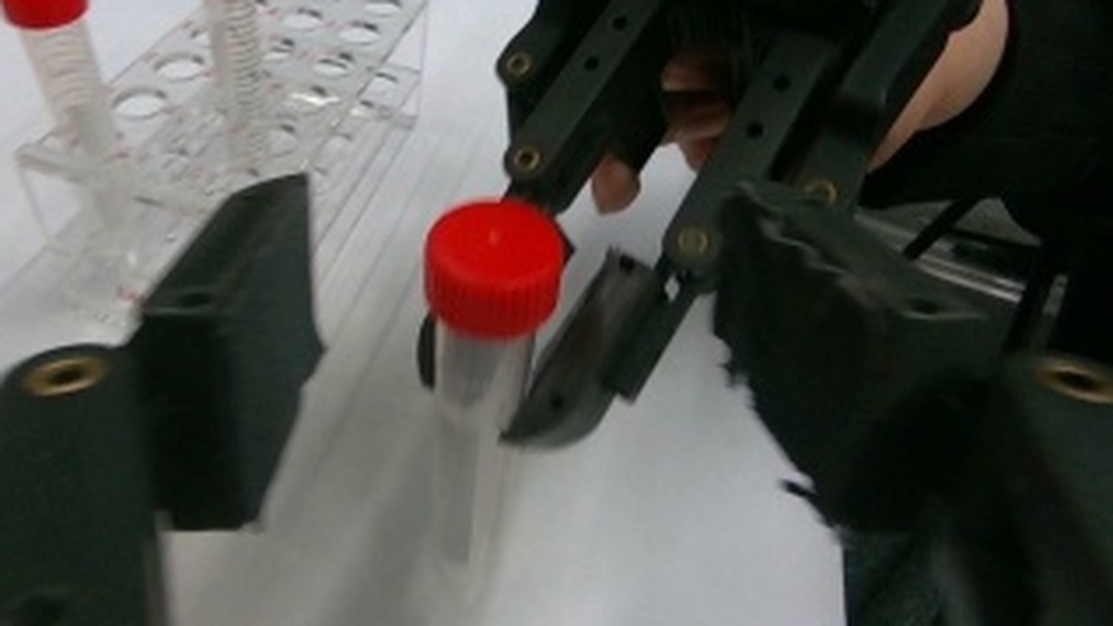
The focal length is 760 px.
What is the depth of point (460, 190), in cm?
33.9
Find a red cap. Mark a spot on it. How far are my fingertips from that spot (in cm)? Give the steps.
Where the fingertips would meet: pixel (512, 257), depth ~ 11.4 cm
Red cap: pixel (495, 250), depth ~ 11.3 cm
Ahead = object depth - fingertip depth = 11.3 - 11.4 = -0.1 cm
Right of the fingertips ~ -0.3 cm
Down from the fingertips ~ -0.1 cm
Distance = sqrt(ahead**2 + right**2 + down**2) = sqrt((-0.1)**2 + (-0.3)**2 + (-0.1)**2) = 0.3 cm
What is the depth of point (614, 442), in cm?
25.2
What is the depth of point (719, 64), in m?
0.174
